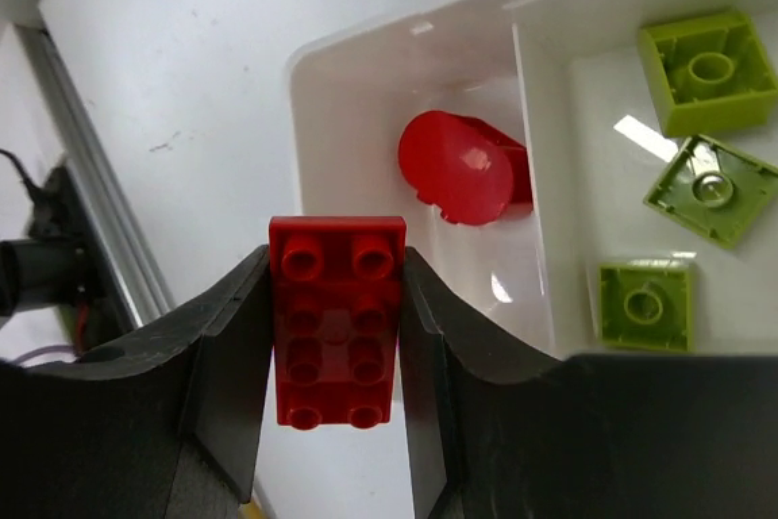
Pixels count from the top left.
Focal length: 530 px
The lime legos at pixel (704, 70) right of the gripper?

yes

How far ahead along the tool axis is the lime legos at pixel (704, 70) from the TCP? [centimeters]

7.5 centimeters

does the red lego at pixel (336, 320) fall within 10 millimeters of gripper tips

no

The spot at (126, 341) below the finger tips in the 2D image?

yes

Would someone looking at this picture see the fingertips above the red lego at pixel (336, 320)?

yes

